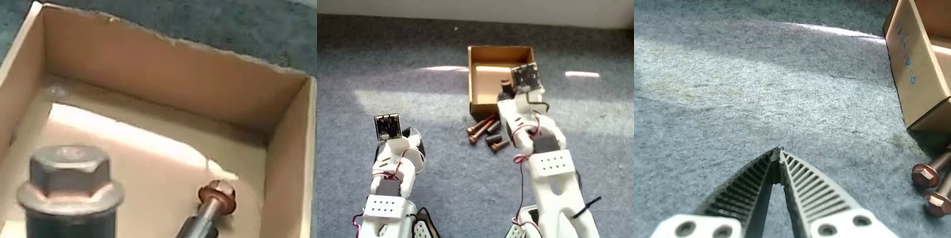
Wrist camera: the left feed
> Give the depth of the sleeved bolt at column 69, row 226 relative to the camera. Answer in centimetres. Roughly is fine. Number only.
9
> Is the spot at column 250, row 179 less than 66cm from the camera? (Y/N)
Y
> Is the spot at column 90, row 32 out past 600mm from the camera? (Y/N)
N
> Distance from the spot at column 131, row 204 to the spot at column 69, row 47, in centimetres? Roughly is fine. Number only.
10
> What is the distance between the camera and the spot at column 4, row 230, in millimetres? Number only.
253
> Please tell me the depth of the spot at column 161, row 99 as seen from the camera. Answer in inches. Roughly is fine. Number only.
13
